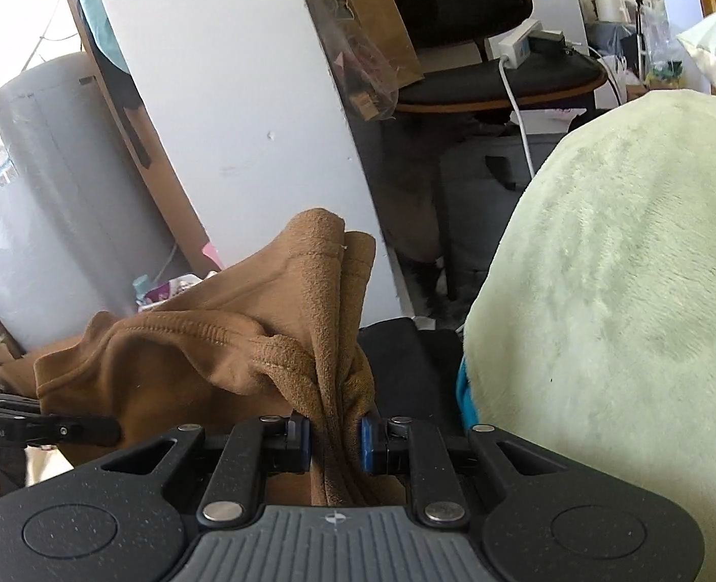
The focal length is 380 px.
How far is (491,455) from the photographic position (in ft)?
0.240

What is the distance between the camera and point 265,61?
38.8 centimetres

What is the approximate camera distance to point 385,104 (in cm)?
49.0

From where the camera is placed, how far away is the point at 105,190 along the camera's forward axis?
0.699 meters

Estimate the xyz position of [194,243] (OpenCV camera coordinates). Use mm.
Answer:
(-411, -124, 884)

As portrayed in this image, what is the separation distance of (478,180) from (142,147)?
71.9cm

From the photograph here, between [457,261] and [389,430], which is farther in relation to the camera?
[457,261]

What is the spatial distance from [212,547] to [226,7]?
505 mm

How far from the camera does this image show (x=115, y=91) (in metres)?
0.616

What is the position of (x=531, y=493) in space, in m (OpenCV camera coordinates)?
(0.033, 0.037, 0.057)

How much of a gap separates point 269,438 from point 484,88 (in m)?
0.615

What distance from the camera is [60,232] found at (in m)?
0.574

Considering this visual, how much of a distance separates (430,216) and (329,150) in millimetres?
326

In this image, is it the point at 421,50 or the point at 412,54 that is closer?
the point at 412,54

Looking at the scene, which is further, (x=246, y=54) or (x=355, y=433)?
(x=246, y=54)

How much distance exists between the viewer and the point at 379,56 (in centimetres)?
46.3

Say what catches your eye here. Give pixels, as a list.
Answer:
- fuzzy pale green blanket (605, 283)

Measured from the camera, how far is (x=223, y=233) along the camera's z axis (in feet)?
1.709
